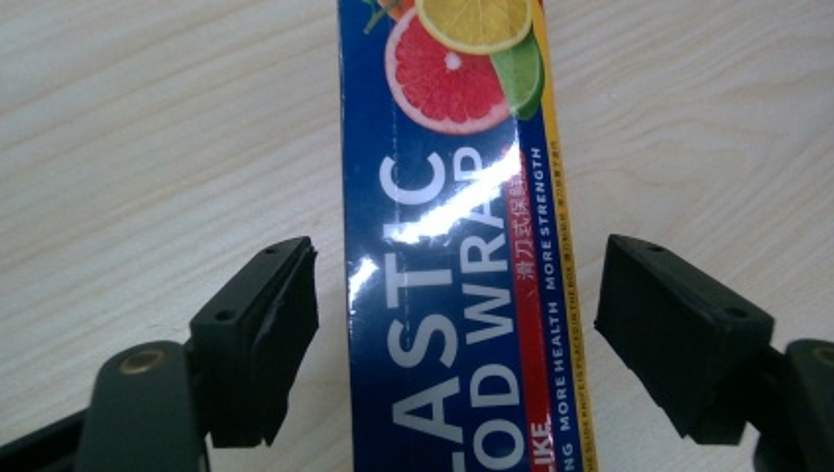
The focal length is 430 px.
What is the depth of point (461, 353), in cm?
7.1
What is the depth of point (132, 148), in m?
0.139
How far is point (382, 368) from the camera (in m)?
0.070
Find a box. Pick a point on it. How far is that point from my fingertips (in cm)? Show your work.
Where the fingertips would meet: pixel (453, 264), depth ≈ 11.4 cm
Box: pixel (443, 295), depth ≈ 7.3 cm
Ahead = object depth - fingertip depth = 7.3 - 11.4 = -4.1 cm
Right of the fingertips ≈ -0.5 cm
Down from the fingertips ≈ 0.3 cm
Straight-line distance = √(ahead² + right² + down²) = √((-4.1)² + (-0.5)² + 0.3²) = 4.1 cm
